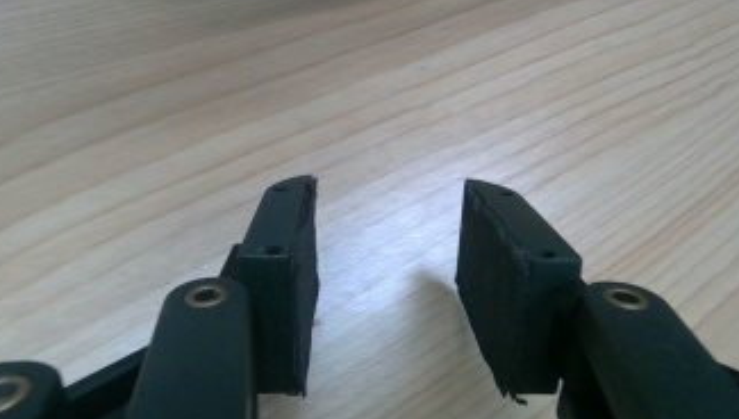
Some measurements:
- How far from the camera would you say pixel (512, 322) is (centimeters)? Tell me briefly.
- The distance between the lens and pixel (512, 322) is 7.8 cm.
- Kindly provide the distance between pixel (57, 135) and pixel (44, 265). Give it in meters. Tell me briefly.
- The Euclidean distance from pixel (57, 135) to pixel (44, 265) measures 0.035 m.
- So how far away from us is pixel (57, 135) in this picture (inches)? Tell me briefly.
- In camera coordinates, pixel (57, 135) has a depth of 4.6 in.
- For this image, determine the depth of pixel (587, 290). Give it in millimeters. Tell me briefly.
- The distance from the camera to pixel (587, 290) is 73 mm.
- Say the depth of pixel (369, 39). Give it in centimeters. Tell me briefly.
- Relative to the camera, pixel (369, 39) sits at a depth of 15.3 cm.
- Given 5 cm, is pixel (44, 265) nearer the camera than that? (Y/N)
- N
